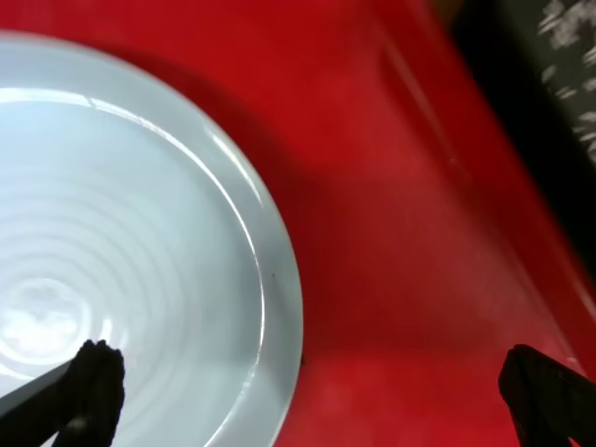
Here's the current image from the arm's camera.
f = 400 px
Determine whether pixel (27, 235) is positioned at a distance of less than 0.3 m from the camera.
Yes.
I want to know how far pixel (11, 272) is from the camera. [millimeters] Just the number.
143
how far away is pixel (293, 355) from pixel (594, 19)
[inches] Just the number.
7.8
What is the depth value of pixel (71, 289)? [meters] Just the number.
0.145
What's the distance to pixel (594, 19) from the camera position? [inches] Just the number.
6.9
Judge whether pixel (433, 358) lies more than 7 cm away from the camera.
Yes.
